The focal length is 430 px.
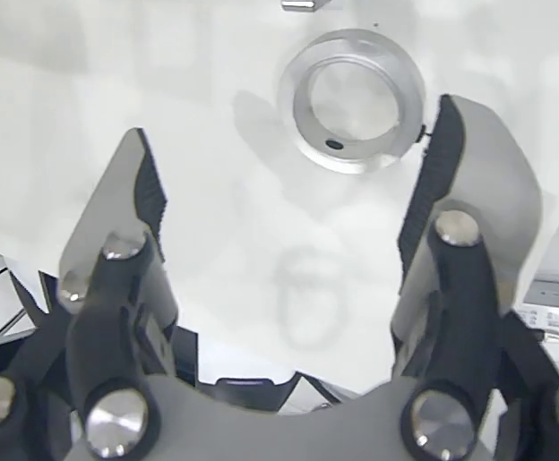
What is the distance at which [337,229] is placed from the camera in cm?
18.6

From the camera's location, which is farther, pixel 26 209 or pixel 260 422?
pixel 26 209

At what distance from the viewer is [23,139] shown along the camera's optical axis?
0.749 feet

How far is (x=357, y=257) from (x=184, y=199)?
8.6 cm

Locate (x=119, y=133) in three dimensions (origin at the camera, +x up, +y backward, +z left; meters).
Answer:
(0.045, -0.199, 0.076)

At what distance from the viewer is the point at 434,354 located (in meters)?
0.068

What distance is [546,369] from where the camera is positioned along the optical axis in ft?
0.253

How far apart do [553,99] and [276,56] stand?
9.4cm

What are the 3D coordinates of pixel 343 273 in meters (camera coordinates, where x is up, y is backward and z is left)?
(-0.019, -0.201, -0.028)

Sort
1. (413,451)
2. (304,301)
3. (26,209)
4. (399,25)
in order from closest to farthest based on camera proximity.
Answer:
(413,451)
(399,25)
(304,301)
(26,209)

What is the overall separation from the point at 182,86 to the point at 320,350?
0.154m

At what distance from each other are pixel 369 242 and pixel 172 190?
0.315 feet

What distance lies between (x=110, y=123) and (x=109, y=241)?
0.408 feet

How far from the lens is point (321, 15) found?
130mm

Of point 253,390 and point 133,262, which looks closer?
point 133,262

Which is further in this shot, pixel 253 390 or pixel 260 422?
pixel 253 390

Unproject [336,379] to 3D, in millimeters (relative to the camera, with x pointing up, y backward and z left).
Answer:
(-80, -254, -30)

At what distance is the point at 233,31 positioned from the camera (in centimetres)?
14.6

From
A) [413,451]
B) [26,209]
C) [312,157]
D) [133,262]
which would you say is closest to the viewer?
[413,451]

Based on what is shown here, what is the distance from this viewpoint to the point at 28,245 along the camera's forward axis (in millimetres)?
291

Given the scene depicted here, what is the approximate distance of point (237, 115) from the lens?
0.553ft

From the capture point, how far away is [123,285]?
8.4 centimetres

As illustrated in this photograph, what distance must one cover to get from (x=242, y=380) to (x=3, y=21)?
2.040ft
